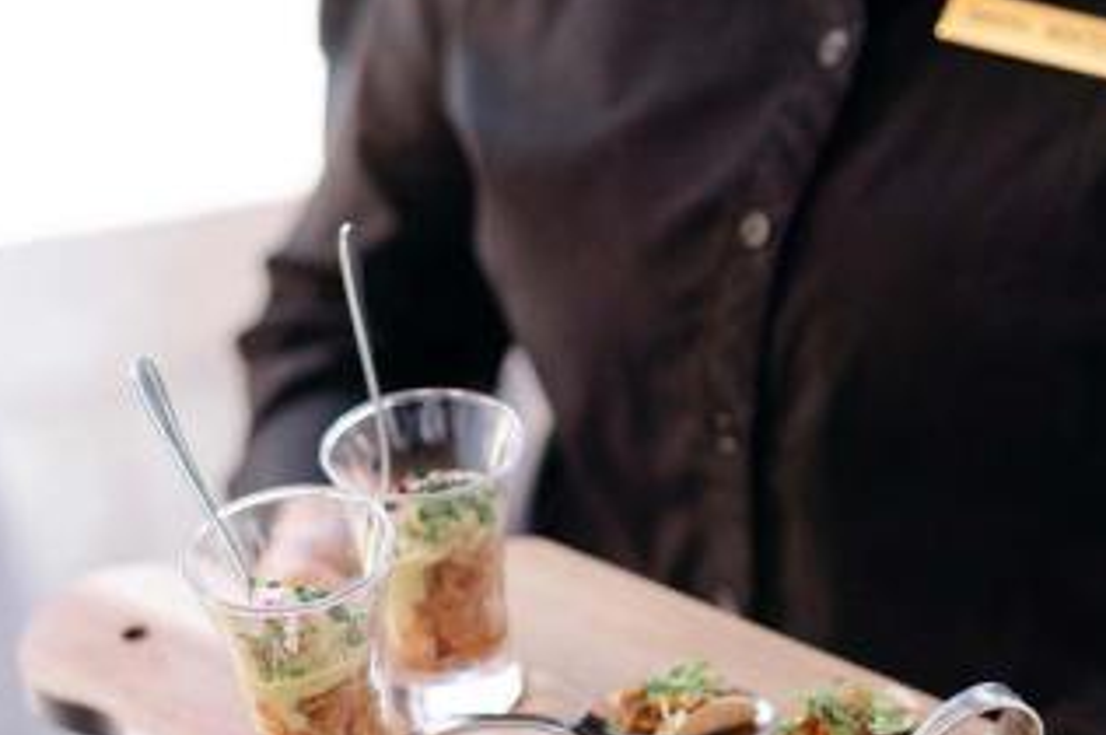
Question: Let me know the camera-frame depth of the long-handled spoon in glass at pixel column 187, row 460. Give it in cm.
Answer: 72 cm.

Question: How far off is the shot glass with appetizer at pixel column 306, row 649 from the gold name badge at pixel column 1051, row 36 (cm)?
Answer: 26 cm.

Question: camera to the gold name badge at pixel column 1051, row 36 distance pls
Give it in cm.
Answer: 76 cm.

